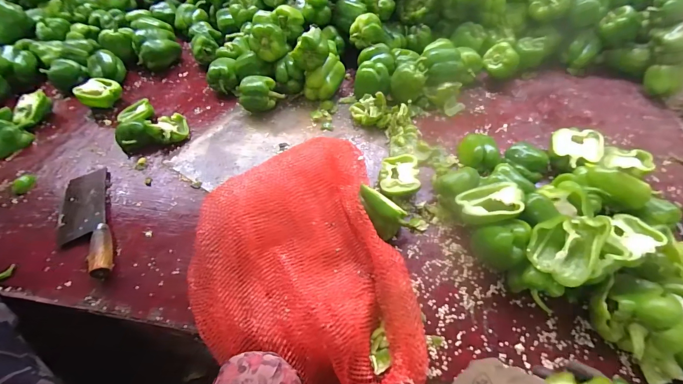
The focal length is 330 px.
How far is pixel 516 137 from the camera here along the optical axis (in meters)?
0.76

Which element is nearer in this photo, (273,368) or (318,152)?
(273,368)

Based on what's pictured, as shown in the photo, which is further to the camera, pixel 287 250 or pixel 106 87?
pixel 106 87

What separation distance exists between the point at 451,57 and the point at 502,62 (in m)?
0.14

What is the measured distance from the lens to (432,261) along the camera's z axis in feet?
1.86

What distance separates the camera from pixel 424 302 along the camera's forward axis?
1.701ft

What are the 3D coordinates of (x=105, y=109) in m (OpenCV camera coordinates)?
(-0.575, -0.200, 0.798)

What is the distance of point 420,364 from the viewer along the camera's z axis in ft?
1.48

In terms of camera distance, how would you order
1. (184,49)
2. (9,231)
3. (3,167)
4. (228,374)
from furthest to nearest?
1. (184,49)
2. (3,167)
3. (9,231)
4. (228,374)

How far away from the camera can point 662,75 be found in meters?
0.81

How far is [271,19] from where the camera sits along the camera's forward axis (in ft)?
2.81

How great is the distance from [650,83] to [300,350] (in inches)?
41.19

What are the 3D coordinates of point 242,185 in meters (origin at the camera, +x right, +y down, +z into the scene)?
(-0.168, -0.011, 0.552)

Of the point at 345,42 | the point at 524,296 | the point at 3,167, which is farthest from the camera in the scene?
the point at 345,42

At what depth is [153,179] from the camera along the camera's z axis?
66.3 cm

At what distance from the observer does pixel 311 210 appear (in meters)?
0.57

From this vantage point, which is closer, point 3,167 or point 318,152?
point 318,152

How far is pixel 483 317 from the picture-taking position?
508 mm

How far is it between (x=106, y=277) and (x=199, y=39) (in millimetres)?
640

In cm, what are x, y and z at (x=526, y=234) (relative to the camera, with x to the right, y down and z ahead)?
(28.1, 6.5, 49.6)

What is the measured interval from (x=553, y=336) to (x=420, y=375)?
0.732 ft

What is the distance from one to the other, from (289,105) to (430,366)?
2.085 feet

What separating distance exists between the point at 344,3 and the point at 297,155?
0.50m
